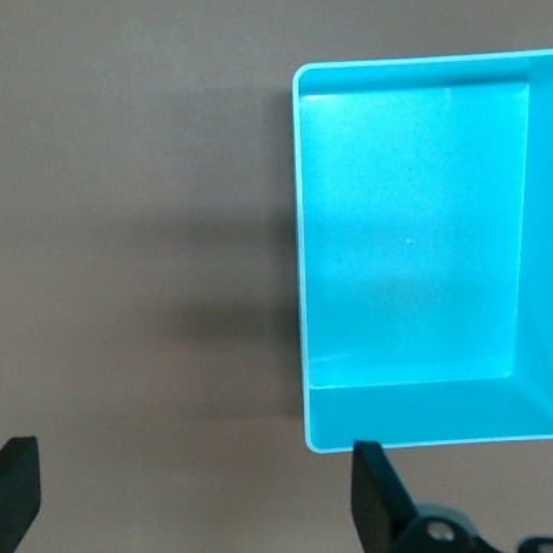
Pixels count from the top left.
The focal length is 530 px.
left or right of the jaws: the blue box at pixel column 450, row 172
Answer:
right
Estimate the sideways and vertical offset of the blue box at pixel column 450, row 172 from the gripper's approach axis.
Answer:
right by 21.9 centimeters, up by 10.3 centimeters
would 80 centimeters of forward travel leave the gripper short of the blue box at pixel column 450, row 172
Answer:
nope
